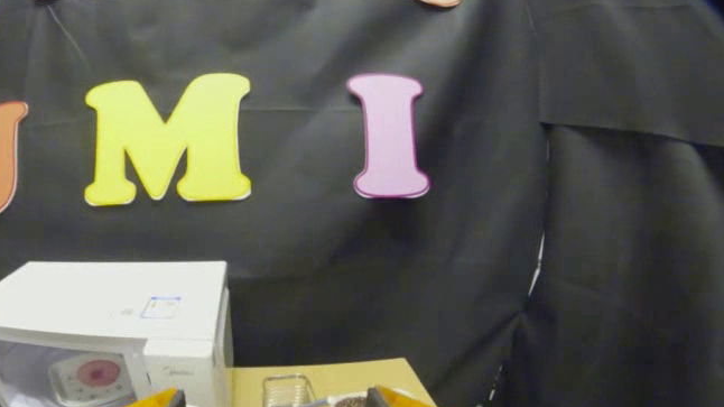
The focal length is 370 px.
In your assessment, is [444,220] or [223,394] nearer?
[223,394]

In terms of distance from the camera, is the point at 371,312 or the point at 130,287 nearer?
the point at 130,287

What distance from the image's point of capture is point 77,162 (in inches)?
22.71

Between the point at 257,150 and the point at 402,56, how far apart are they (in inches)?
17.27

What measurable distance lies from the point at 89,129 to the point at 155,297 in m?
0.466

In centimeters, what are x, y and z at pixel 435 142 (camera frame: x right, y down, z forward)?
(18.0, -16.4, 83.9)

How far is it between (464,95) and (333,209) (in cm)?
47.0

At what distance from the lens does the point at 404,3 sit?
2.610ft

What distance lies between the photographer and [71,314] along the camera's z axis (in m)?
0.340

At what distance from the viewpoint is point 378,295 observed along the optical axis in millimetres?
841

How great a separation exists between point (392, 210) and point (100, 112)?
0.696 m

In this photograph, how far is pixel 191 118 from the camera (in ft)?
2.289

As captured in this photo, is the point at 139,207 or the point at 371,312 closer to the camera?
the point at 139,207

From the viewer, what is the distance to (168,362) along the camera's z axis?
12.35 inches

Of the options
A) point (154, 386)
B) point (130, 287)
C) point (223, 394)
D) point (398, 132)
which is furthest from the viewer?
point (398, 132)

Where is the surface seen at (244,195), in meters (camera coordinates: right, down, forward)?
(-0.250, -0.022, 0.746)

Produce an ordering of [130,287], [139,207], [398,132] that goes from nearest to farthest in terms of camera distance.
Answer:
[130,287] → [139,207] → [398,132]

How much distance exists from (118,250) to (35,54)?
0.574 meters

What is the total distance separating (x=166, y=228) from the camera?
0.700m

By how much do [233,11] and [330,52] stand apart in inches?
9.84

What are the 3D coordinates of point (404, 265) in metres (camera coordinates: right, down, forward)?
(0.104, 0.162, 0.849)

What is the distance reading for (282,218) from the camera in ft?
2.519

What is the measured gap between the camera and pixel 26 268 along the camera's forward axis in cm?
46.6
